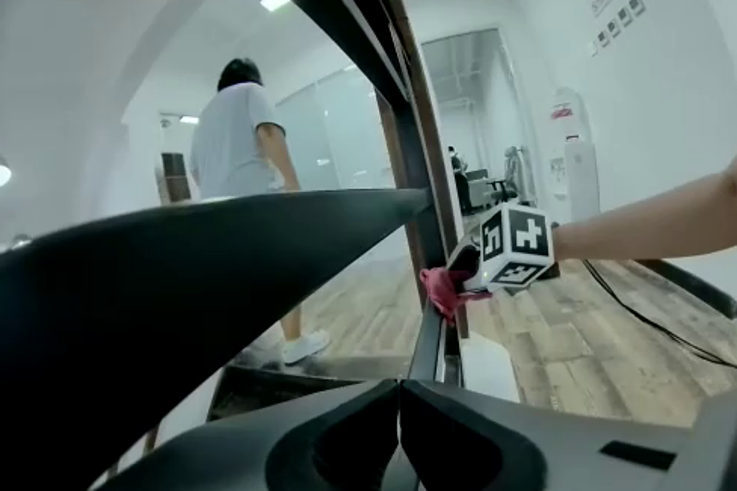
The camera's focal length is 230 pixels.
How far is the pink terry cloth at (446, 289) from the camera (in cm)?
39.1
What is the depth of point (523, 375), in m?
0.715
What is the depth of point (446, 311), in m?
0.391
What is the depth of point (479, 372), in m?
0.694
